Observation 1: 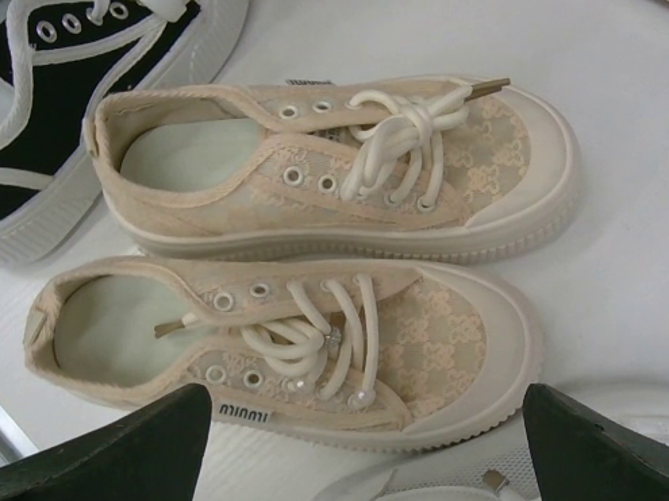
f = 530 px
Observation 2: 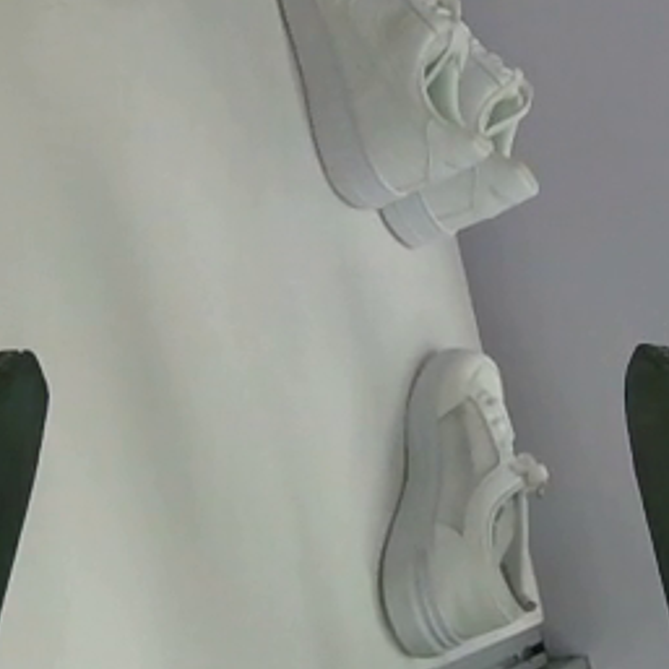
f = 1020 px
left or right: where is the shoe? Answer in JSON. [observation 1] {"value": "left"}
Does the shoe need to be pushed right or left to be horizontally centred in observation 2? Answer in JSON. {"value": "left"}
